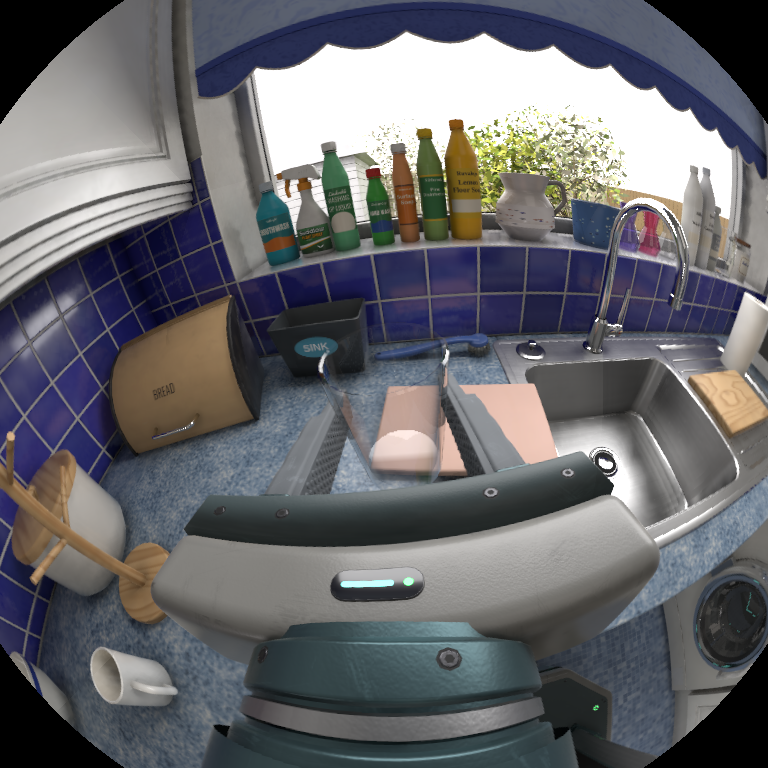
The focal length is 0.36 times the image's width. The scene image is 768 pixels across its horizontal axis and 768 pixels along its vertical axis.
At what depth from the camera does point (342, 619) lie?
0.039 metres

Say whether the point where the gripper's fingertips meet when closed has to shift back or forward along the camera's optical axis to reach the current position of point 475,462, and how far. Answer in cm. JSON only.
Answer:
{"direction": "back", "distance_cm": 10.3}

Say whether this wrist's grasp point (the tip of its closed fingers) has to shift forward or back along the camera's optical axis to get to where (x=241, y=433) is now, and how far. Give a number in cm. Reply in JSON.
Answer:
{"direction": "forward", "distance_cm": 27.4}

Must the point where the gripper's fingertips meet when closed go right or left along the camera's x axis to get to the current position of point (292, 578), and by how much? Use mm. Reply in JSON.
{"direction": "left", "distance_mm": 28}

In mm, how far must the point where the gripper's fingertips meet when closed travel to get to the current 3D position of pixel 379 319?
433

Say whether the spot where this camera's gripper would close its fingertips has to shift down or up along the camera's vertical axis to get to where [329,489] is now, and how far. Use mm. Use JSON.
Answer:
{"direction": "down", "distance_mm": 43}

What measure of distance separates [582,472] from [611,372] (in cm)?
65.0

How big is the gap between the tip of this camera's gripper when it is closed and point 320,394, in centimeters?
35.7

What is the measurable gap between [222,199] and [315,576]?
2.367ft

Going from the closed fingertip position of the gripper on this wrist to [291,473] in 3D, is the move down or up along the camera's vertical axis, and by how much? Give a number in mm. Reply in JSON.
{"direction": "down", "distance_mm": 28}

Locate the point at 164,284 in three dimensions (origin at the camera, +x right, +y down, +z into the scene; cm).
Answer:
(-59.3, -26.9, 55.8)

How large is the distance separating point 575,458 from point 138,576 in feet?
1.680

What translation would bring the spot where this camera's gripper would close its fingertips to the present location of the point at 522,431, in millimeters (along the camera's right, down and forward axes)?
(198, 61, 168)

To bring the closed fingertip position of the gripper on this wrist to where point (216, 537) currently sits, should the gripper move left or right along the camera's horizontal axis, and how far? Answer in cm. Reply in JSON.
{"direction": "left", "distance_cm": 5.7}

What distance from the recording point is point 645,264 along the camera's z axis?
0.431 meters

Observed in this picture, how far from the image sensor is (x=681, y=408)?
1.255 ft

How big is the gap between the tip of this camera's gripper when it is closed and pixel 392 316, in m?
0.429

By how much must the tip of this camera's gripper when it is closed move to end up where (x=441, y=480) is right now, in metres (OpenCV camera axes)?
(0.070, 0.121, 0.150)

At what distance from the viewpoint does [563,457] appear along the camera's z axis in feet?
0.233

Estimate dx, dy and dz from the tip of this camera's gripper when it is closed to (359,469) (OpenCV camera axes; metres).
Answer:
(-0.043, 0.115, 0.184)
